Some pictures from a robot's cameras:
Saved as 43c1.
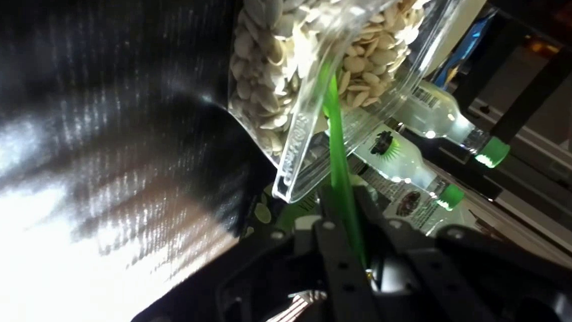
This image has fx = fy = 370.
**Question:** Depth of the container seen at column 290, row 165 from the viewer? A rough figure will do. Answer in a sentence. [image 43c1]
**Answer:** The range from the camera to the container seen at column 290, row 165 is 21 cm.

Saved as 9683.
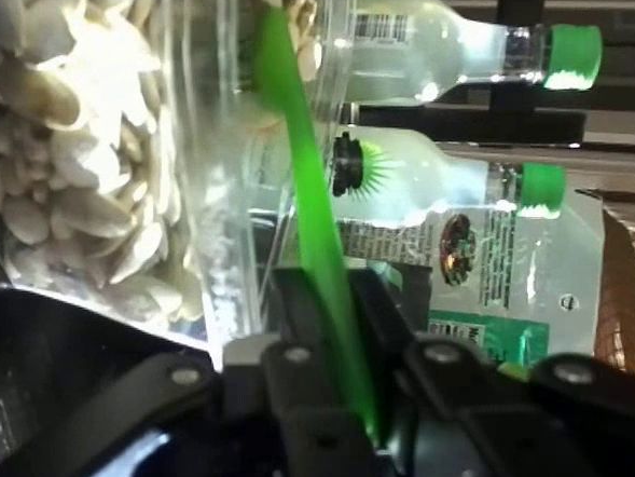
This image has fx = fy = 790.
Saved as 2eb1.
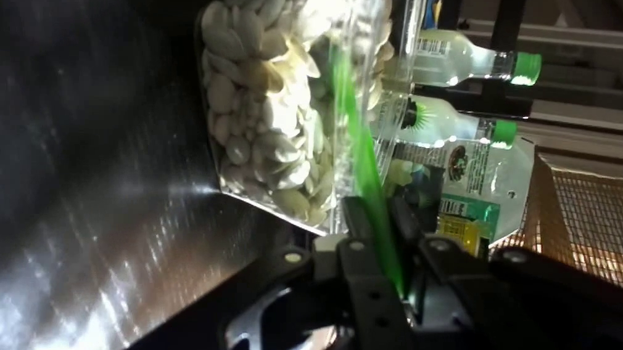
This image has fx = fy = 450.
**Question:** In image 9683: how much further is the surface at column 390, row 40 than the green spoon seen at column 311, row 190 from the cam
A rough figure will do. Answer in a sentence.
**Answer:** The front-to-back separation from the green spoon seen at column 311, row 190 back to the surface at column 390, row 40 is 16 cm.

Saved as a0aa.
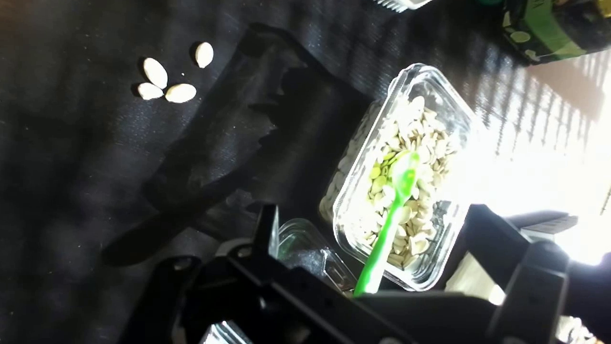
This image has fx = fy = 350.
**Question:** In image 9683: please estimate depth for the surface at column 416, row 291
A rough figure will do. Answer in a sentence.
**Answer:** The surface at column 416, row 291 is at a depth of 39 cm.

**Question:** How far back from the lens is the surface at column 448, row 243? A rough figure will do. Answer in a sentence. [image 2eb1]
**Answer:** The surface at column 448, row 243 lies at roughly 13 cm from the camera.

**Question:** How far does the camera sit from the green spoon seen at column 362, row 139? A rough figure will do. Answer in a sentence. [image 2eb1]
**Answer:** The green spoon seen at column 362, row 139 is at a depth of 17 cm.

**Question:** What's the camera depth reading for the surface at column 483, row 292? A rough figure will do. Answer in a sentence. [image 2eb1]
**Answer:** The distance from the camera to the surface at column 483, row 292 is 10 cm.

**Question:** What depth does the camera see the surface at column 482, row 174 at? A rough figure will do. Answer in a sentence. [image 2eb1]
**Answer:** The distance from the camera to the surface at column 482, row 174 is 53 cm.

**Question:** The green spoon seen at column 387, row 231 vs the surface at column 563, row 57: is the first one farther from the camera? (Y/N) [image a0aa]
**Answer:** N

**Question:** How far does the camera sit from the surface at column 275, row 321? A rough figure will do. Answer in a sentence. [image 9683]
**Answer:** The camera sees the surface at column 275, row 321 at a depth of 15 cm.

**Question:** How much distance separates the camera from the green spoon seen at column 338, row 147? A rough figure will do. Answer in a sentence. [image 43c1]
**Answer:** From the lens, the green spoon seen at column 338, row 147 is about 17 cm away.

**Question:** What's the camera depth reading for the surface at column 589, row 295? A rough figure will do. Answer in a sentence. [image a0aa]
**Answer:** The depth of the surface at column 589, row 295 is 11 cm.

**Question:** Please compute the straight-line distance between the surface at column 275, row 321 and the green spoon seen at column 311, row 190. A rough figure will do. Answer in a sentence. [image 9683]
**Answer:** In the real scene, the surface at column 275, row 321 and the green spoon seen at column 311, row 190 are separated by 3 cm, point to point.

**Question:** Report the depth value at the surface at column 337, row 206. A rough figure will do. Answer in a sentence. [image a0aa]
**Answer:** Judging by eye, the surface at column 337, row 206 is 30 cm from the camera.

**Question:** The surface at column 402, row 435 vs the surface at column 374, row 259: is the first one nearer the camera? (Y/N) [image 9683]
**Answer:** Y

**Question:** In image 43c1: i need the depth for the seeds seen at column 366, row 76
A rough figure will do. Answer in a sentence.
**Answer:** The distance between the lens and the seeds seen at column 366, row 76 is 25 cm.

